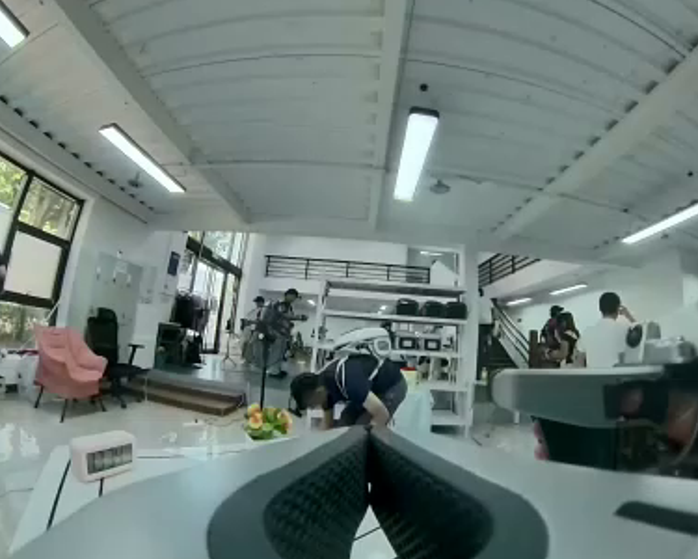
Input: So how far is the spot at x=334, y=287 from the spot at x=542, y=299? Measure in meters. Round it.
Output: About 3.9 metres
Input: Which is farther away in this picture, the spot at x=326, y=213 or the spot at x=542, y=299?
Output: The spot at x=542, y=299
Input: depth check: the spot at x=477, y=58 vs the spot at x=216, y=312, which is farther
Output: The spot at x=216, y=312
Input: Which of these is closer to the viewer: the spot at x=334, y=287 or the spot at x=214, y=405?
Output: The spot at x=214, y=405
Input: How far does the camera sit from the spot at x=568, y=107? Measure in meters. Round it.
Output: About 1.6 metres
